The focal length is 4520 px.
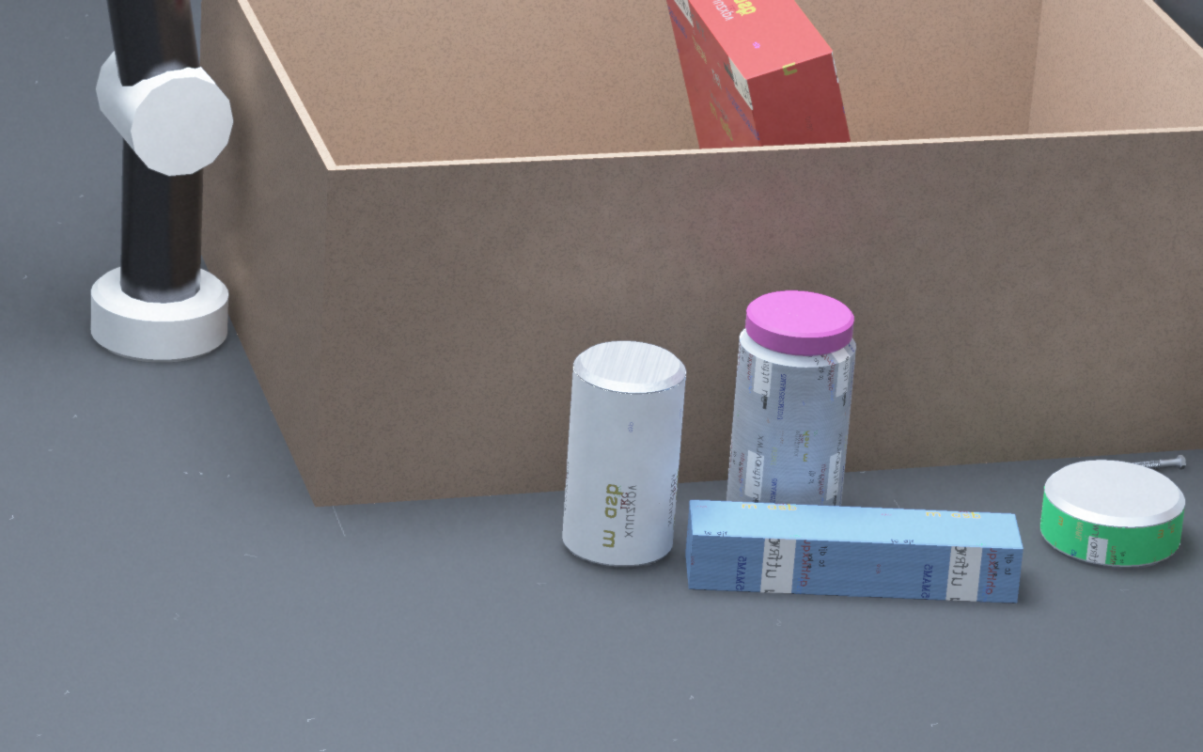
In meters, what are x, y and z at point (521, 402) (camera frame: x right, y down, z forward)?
(-0.049, 0.016, 2.729)

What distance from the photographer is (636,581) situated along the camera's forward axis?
2662 millimetres

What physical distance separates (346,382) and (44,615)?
0.789 ft

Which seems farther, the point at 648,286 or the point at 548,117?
the point at 548,117

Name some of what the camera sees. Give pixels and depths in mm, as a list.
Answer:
- bolt [1164,463]: 2838 mm

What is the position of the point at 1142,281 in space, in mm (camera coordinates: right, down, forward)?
(336, -59, 2807)

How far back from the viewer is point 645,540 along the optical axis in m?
2.67

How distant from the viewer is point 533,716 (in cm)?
250.9

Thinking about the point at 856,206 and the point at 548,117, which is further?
the point at 548,117

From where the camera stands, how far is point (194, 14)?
11.340 ft

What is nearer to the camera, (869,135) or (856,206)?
(856,206)

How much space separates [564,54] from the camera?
121.07 inches

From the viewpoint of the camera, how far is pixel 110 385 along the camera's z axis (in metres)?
2.86

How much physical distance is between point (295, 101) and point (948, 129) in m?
0.62

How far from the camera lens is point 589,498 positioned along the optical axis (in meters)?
2.66

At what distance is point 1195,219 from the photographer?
279.7 centimetres

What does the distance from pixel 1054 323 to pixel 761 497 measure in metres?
0.24

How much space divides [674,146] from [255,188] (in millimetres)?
388
